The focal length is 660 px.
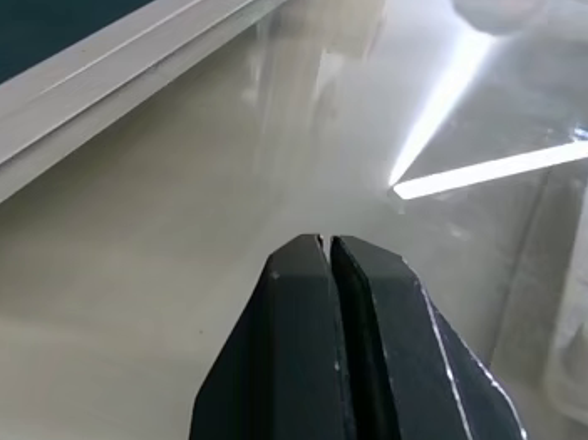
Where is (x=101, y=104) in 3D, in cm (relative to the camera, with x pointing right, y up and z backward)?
(-4.8, 2.9, -16.4)

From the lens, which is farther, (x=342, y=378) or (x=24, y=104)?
(x=24, y=104)

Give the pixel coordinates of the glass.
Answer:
[163, 231]

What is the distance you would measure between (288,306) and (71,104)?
10.9cm

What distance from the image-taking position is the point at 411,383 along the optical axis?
6.3 cm

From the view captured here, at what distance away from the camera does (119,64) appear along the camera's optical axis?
0.175 m

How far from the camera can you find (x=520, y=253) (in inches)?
8.35

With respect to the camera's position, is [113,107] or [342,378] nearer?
[342,378]

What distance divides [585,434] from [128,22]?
0.551ft

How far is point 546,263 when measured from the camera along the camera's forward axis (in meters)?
0.210

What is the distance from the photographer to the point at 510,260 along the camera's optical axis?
0.208 metres

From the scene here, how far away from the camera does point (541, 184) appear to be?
0.242 meters

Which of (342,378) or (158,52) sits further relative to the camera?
(158,52)

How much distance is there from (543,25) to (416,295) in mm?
329

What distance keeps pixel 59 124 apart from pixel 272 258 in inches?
3.62

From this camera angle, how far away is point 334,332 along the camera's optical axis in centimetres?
6.8

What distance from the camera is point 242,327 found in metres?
0.074

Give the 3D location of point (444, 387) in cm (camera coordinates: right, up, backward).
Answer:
(1.4, -1.6, -6.4)
